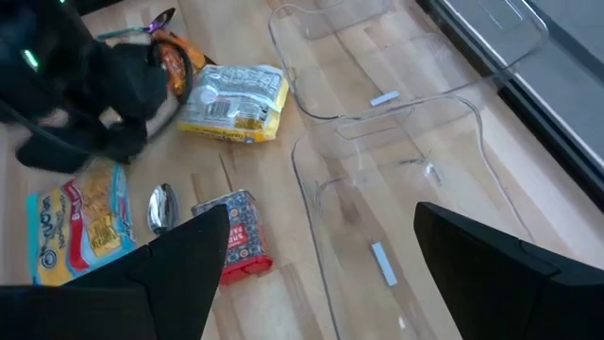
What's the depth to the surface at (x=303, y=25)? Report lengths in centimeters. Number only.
48.3

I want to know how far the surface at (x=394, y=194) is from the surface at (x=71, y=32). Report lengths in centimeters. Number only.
35.3

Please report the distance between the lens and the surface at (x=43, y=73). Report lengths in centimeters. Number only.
25.5

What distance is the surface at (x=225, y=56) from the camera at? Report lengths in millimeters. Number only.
476

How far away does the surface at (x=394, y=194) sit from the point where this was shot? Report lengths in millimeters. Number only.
352

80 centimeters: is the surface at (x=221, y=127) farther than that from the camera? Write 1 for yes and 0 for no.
0

